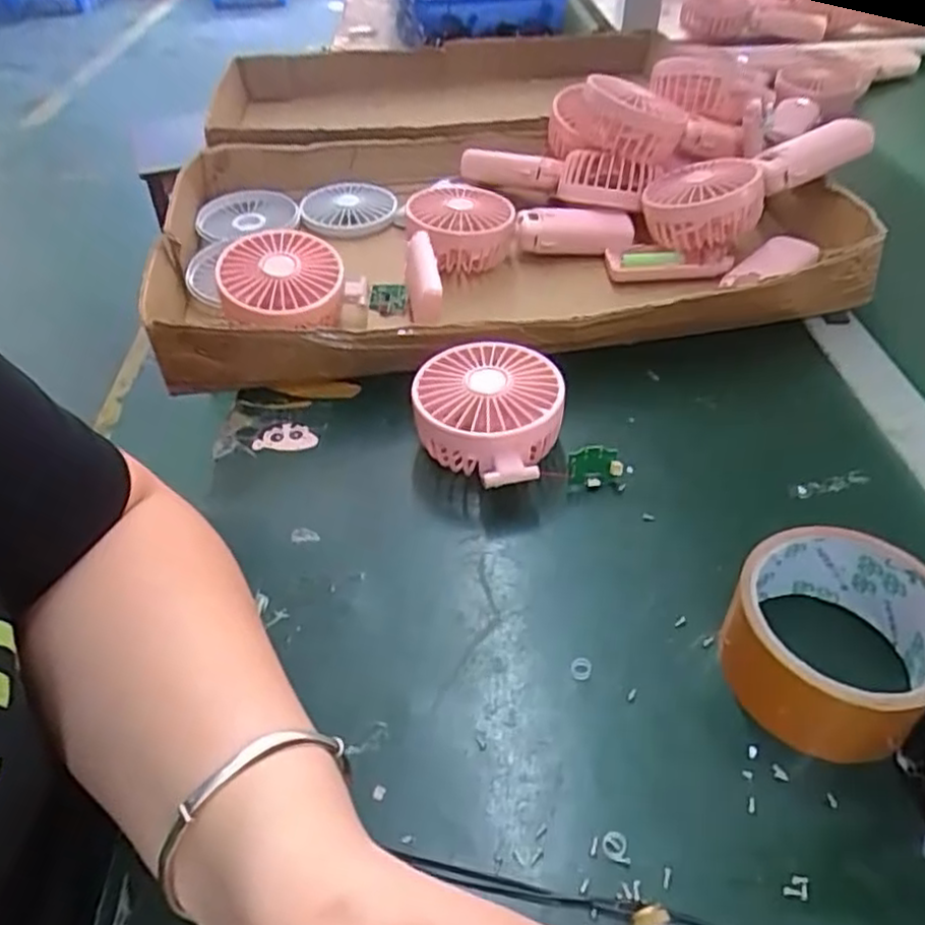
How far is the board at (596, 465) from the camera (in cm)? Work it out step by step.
Edges: (567, 467), (626, 467)
Actual span ≈ 3.4 cm
Span in the image = 626 − 567 = 59 px
Focal length ≈ 730 px
Distance from the camera = focal length × actual span ÷ span in the image = 730 × 3.4 ÷ 59 = 42.1 cm
